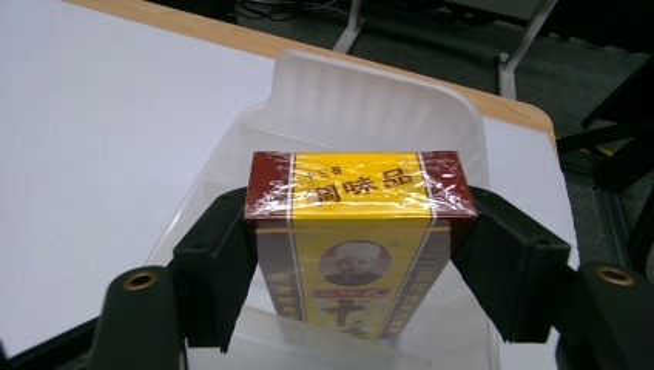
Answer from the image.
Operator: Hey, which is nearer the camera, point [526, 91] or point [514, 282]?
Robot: Point [514, 282]
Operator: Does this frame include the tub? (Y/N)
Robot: Y
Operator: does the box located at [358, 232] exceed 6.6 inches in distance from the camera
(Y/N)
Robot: N
